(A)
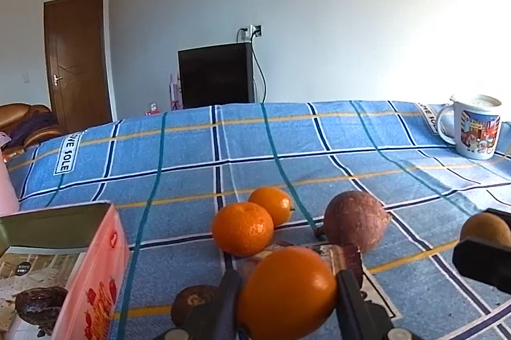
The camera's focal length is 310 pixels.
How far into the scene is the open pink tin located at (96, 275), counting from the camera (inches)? About 6.2 inches
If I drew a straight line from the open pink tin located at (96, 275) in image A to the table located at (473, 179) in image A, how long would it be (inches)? About 16.8 inches
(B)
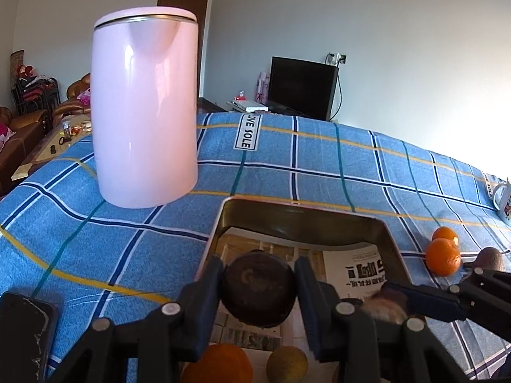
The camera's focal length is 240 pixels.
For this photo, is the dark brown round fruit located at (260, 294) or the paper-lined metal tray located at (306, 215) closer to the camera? The dark brown round fruit
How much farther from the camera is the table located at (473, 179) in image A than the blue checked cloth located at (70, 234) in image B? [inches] 6.7 inches
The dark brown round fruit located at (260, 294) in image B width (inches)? About 1.4 inches
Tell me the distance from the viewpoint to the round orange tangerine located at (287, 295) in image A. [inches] About 3.9 inches
